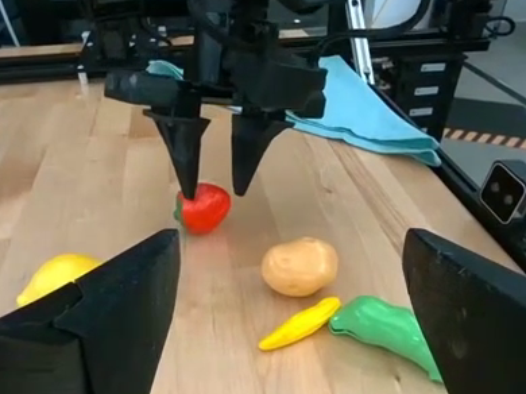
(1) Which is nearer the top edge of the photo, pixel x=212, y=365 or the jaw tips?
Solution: The jaw tips are nearer the top of the photo than pixel x=212, y=365.
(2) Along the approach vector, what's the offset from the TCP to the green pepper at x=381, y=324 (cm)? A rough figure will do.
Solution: Estimated 14 centimeters.
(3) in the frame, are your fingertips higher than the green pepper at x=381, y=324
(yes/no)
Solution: Yes.
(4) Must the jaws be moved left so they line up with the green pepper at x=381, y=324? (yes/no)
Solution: No
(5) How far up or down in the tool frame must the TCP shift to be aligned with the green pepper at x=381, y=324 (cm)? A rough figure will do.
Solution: The gripper should go 13 centimeters down.
